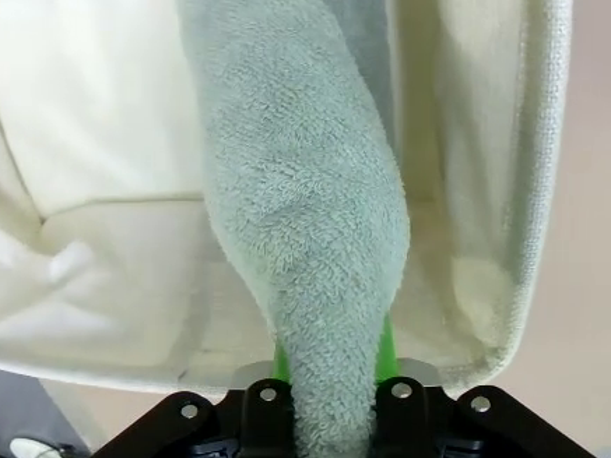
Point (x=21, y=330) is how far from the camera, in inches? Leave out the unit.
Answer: 9.2
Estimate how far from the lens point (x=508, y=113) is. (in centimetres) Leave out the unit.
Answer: 13.7
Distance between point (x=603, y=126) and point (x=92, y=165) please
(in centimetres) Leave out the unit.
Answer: 30.7
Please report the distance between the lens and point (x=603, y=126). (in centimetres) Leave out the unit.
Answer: 26.3
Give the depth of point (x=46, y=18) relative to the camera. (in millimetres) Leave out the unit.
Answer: 230
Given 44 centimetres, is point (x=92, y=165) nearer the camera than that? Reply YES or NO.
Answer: YES.
